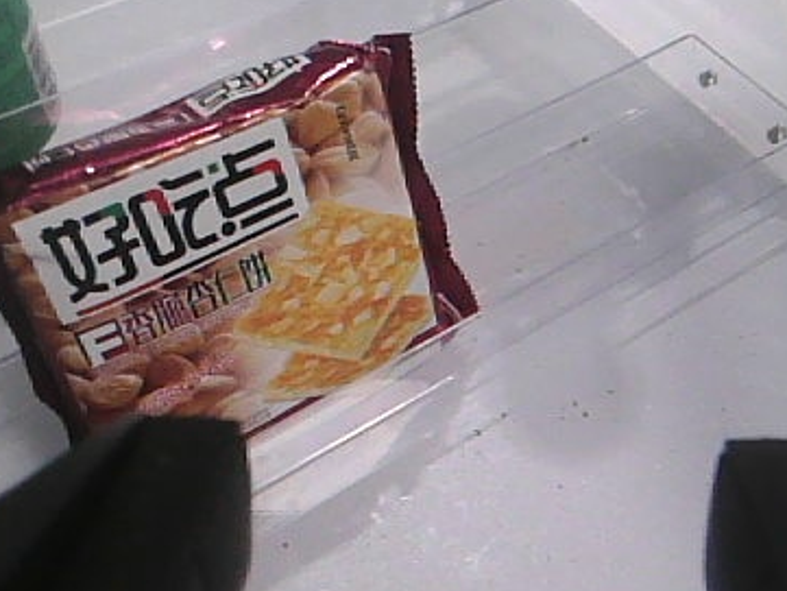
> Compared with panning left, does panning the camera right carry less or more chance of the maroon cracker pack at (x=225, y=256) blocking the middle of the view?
less
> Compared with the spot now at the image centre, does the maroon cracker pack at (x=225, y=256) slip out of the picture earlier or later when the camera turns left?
later
